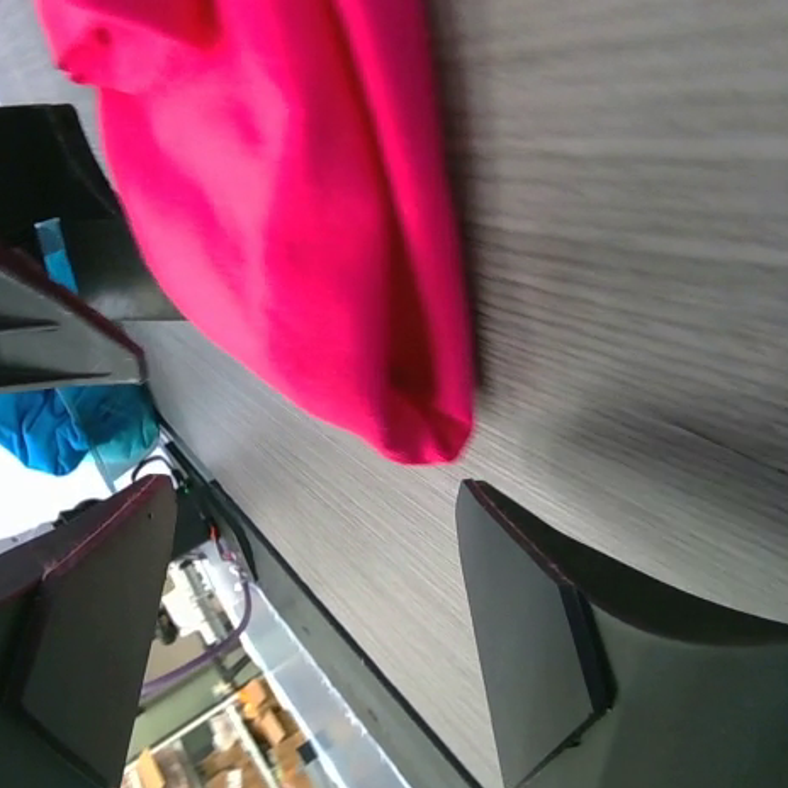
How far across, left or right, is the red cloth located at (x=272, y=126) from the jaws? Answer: About 7mm to the left.
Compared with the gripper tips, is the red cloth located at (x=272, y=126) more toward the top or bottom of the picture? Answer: The red cloth located at (x=272, y=126) is nearer the top of the picture than the gripper tips.
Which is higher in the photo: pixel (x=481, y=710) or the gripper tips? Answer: The gripper tips are higher in the photo.
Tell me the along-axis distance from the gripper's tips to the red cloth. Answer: The red cloth is 37mm ahead.
